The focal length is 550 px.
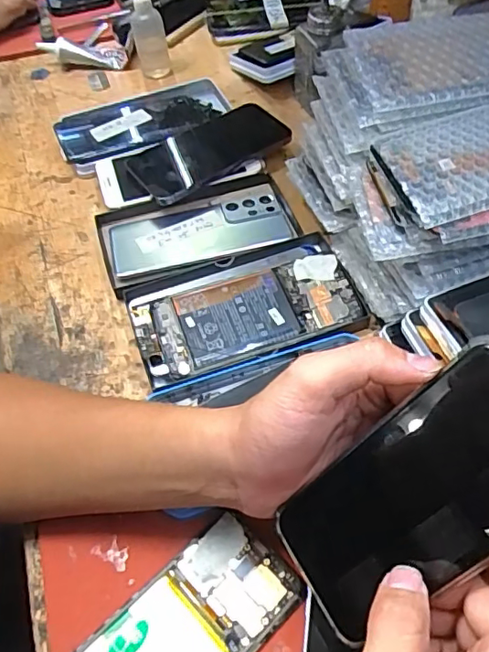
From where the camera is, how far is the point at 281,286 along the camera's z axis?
1.460 ft

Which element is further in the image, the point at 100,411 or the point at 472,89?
the point at 472,89

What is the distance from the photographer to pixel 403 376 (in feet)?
0.805

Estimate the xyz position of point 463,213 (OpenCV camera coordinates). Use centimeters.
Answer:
(13.6, -7.0, 33.5)

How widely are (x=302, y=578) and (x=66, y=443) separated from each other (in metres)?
0.159

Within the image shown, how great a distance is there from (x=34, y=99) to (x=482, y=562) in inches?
28.05

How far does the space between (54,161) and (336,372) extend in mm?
484

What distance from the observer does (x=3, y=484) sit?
32.9 cm

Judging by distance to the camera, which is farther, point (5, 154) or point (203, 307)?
point (5, 154)

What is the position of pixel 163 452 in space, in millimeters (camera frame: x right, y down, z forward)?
(-43, 67, 295)

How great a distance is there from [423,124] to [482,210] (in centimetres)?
8.5

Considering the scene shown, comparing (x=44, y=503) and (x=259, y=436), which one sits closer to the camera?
(x=259, y=436)

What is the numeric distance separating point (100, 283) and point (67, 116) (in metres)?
0.272

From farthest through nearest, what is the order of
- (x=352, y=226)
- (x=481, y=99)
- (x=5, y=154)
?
(x=5, y=154), (x=352, y=226), (x=481, y=99)

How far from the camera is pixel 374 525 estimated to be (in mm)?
260

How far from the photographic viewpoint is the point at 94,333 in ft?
1.524

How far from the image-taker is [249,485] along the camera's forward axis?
0.277 metres

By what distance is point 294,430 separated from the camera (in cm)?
25.2

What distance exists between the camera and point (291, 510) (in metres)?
0.288

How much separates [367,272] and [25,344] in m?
0.286

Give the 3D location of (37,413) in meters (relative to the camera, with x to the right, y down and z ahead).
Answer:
(-0.122, 0.052, 0.333)

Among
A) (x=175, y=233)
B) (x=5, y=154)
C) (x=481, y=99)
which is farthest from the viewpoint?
(x=5, y=154)

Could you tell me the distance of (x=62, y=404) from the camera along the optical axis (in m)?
0.335
